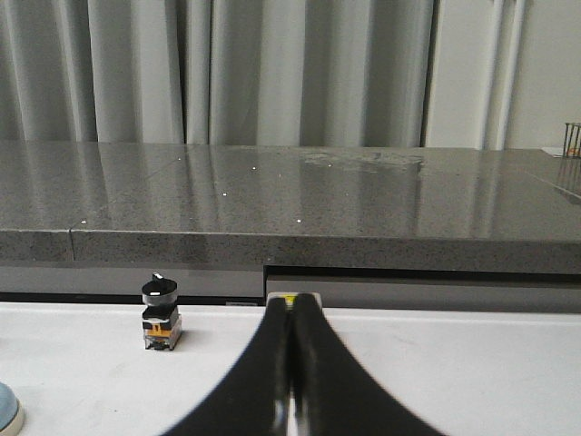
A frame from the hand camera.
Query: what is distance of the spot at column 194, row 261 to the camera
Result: approx. 20.6 inches
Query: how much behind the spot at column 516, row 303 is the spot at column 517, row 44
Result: approx. 19.0 inches
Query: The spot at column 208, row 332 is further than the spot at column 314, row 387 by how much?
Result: approx. 16.5 inches
